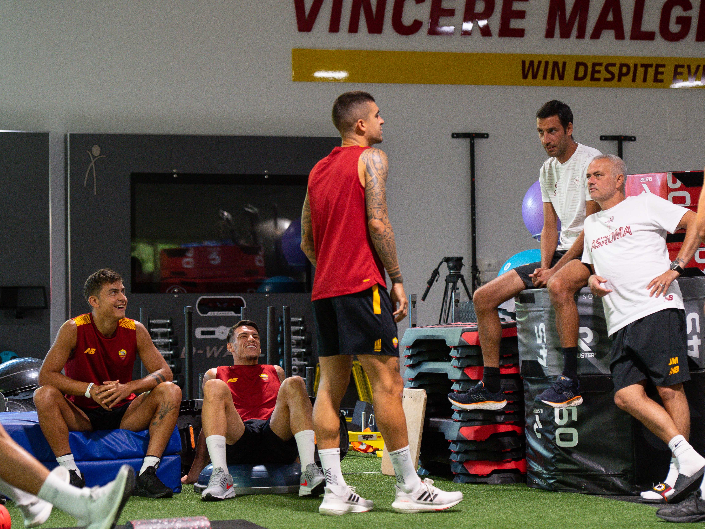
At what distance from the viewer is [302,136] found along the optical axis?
587 inches

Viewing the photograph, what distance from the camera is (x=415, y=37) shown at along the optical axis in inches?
612

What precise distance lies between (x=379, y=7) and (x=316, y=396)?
833cm

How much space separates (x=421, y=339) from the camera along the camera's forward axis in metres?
9.39

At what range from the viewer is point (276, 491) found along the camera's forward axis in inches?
309

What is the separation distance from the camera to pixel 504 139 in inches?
616

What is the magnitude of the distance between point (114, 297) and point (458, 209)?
7973mm

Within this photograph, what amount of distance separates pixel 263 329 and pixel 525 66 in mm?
3617

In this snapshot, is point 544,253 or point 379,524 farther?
point 544,253

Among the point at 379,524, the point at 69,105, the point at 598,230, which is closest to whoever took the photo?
the point at 379,524

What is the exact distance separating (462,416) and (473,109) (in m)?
7.53

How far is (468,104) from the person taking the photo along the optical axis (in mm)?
15637

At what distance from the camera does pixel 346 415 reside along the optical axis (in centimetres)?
1406

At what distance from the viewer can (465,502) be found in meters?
7.09

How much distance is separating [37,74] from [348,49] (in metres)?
2.80

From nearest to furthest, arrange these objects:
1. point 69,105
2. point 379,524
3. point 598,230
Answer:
point 379,524, point 598,230, point 69,105

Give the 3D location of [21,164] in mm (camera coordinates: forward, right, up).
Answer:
(14207, -2790, 845)

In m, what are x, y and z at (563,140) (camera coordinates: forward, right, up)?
(8.09, 1.01, 0.60)

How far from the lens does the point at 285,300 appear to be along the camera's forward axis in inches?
574

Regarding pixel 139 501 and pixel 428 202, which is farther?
pixel 428 202

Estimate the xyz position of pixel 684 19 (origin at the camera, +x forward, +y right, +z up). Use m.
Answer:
(16.31, 3.23, 2.38)

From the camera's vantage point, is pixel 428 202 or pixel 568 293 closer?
pixel 568 293

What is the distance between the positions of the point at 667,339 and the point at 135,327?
2727mm
